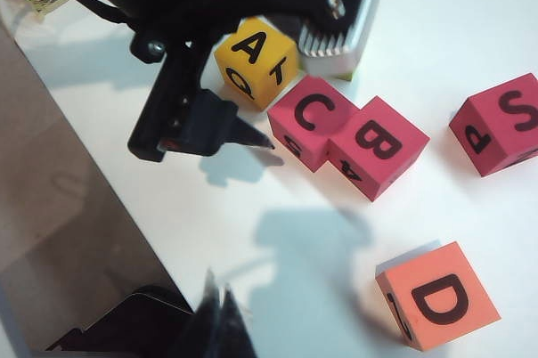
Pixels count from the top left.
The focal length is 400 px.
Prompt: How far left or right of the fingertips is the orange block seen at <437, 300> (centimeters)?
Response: right 11.8

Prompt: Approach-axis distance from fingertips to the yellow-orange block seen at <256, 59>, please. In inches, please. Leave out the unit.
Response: 10.3

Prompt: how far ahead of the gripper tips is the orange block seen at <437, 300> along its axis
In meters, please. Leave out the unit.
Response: 0.104

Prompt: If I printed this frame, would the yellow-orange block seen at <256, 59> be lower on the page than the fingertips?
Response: no

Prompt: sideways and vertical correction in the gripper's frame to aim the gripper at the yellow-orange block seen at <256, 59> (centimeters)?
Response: right 0.2 / down 3.5

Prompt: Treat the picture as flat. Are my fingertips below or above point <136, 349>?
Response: above

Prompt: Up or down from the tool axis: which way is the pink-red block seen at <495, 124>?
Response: down

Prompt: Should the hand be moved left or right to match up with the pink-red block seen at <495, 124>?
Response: right

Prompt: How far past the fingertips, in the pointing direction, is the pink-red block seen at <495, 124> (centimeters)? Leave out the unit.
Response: 19.4

